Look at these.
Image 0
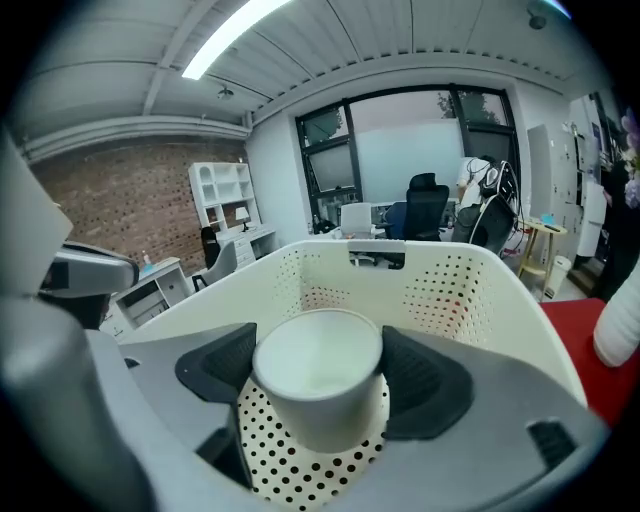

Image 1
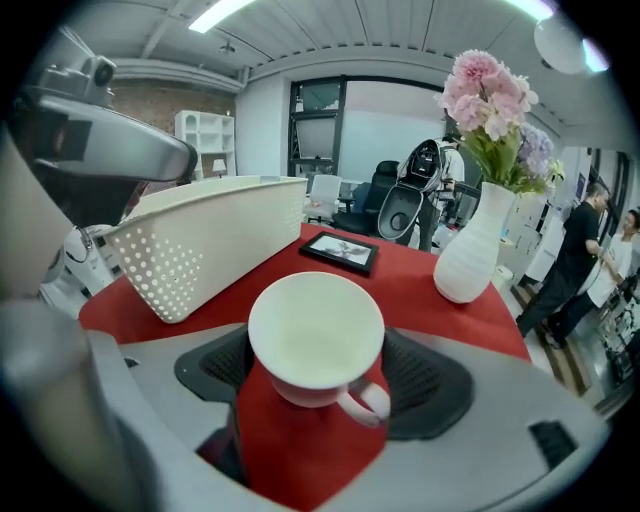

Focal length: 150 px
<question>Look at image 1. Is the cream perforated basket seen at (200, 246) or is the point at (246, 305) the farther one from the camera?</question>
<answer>The point at (246, 305)</answer>
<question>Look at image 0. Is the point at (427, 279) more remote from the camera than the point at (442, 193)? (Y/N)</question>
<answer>N</answer>
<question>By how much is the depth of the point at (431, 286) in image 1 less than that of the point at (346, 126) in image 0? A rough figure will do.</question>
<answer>6 ft</answer>
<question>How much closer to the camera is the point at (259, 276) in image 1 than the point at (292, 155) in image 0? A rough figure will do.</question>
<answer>7 ft</answer>
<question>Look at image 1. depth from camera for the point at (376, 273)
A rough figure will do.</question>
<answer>1 ft</answer>
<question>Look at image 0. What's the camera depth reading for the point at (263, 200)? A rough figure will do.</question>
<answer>9 ft</answer>
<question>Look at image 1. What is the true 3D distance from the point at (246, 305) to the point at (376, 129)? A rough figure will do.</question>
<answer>9 ft</answer>
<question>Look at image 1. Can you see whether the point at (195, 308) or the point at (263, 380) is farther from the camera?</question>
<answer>The point at (195, 308)</answer>
